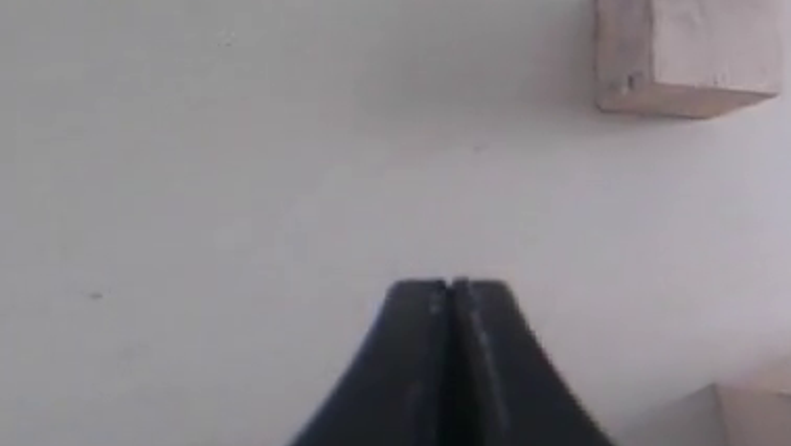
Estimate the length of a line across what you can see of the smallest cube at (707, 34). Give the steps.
Actual span ≈ 5.3 cm
Edges: (597, 34), (781, 34)
Span in the image = 781 − 597 = 184 px
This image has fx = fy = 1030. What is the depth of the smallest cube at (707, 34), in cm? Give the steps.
Distance from the camera = focal length × actual span / span in the image = 1030 × 5.3 / 184 = 29.7 cm
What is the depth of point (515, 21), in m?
0.312
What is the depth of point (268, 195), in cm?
28.1
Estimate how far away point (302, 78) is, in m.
0.291
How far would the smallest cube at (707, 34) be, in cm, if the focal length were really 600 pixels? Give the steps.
Distance from the camera = focal length × actual span / span in the image = 600 × 5.3 / 184 = 17.3 cm
